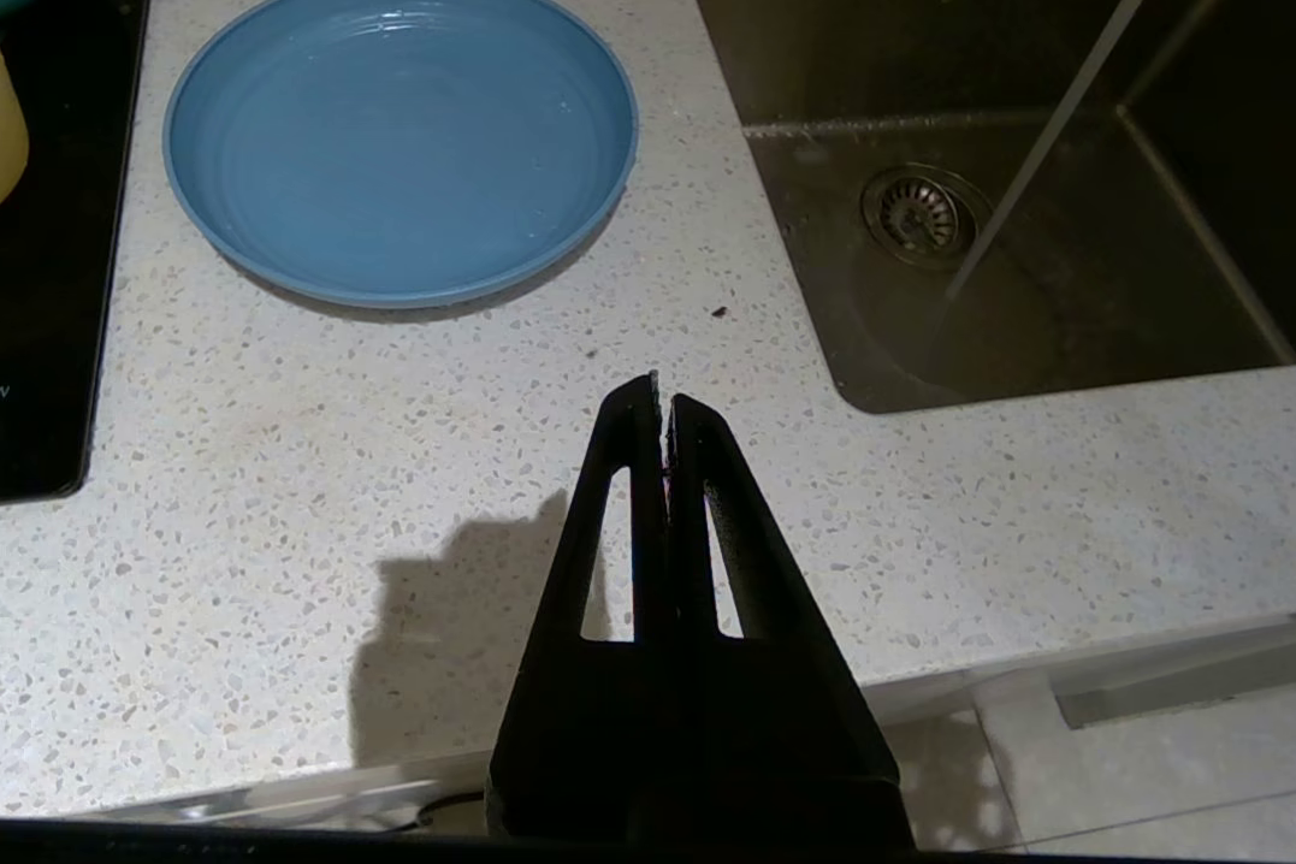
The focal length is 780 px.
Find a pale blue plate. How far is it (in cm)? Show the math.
Pixel: (398, 143)
Opposite edges: (164, 152), (634, 152)
Size in pixels = 634 − 164 = 470 px
Real size ≈ 19.8 cm
Distance = focal length × real size / size in pixels = 780 × 19.8 / 470 = 32.9 cm
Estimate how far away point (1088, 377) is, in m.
0.617
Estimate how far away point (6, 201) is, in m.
0.334
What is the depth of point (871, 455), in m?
0.310
